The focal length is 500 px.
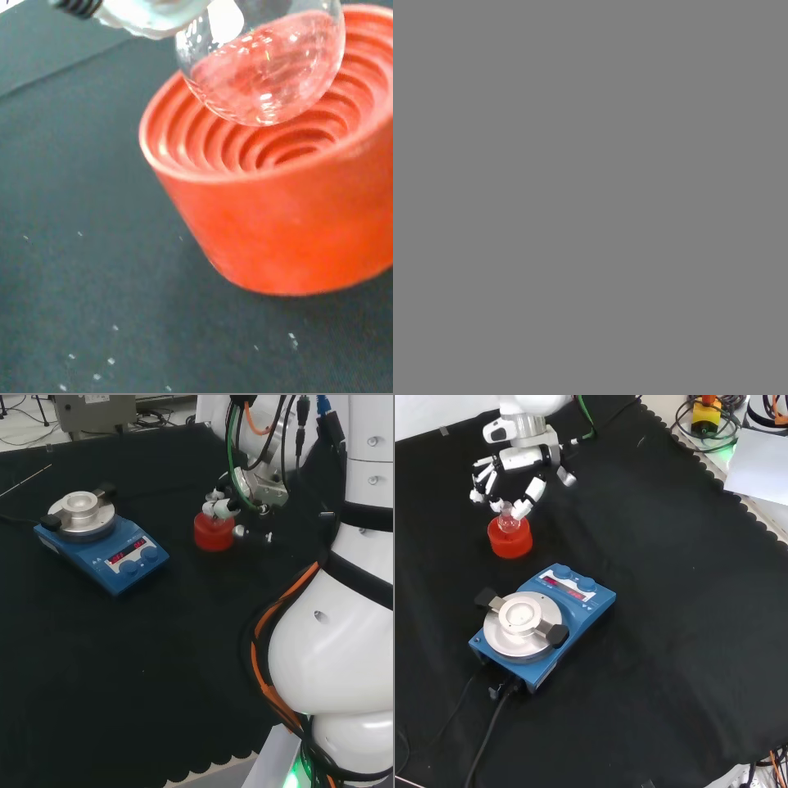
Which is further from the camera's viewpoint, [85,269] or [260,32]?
[85,269]

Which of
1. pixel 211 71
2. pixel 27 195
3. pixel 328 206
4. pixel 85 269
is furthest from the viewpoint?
pixel 27 195

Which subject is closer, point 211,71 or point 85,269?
point 211,71

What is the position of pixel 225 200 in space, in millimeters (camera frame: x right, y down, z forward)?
(8, 1, 139)

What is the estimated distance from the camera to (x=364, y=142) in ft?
0.414

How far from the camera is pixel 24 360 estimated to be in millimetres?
186

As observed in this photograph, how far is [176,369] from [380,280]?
0.069m

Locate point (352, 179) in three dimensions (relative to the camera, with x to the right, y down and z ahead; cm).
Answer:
(4.1, -0.4, 13.1)

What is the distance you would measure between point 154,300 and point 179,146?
56 mm

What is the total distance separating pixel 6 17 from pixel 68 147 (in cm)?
41.3

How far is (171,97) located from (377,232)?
89mm

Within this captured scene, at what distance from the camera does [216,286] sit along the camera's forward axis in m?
0.175

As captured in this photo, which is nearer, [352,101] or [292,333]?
[292,333]

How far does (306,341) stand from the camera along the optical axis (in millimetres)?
146

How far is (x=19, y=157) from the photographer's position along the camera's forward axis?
1.031 feet

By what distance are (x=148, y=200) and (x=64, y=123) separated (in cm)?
12.4

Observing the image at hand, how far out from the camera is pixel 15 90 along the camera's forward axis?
0.408m

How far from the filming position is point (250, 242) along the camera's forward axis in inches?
5.85

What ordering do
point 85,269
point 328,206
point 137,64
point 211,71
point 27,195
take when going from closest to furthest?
point 328,206
point 211,71
point 85,269
point 27,195
point 137,64

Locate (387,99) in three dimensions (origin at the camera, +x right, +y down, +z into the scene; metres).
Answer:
(0.058, -0.029, 0.150)

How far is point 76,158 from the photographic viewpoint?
11.19 inches

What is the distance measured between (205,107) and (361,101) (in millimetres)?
57

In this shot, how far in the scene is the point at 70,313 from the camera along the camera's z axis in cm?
19.4
